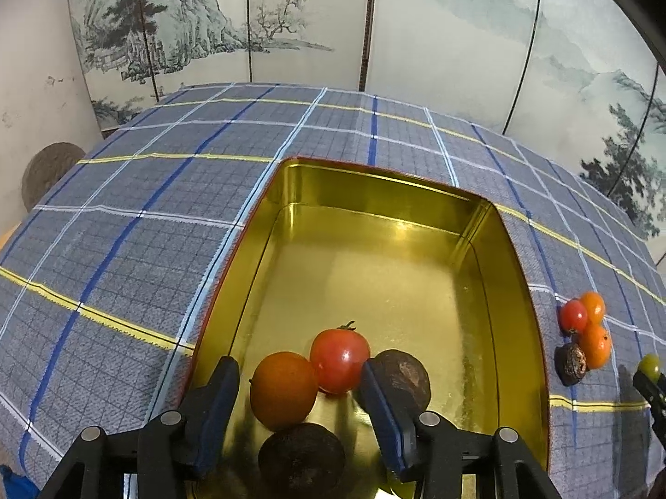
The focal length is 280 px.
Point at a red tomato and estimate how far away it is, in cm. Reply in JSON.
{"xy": [339, 352], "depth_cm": 13.4}
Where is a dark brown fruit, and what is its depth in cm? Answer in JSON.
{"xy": [303, 458], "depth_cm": 10.4}
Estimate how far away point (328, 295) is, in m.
0.19
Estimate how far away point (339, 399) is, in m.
0.15
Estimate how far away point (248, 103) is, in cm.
40.3
